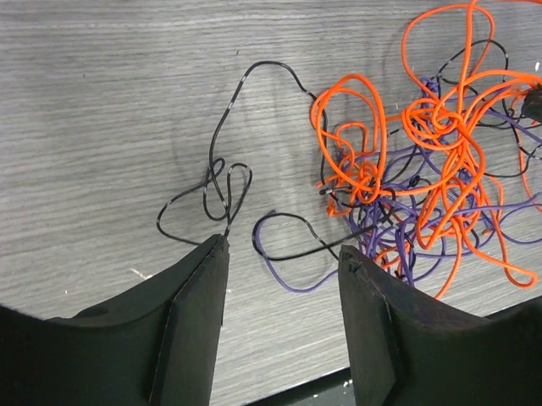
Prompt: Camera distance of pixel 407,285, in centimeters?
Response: 9.5 cm.

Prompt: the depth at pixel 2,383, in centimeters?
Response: 3.7 cm.

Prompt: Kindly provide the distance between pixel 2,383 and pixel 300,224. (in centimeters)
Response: 18.0 cm.

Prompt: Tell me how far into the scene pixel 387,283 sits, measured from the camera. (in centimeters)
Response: 9.4 cm.

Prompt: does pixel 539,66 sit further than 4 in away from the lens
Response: Yep.

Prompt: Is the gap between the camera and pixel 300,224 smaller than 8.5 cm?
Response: Nope.

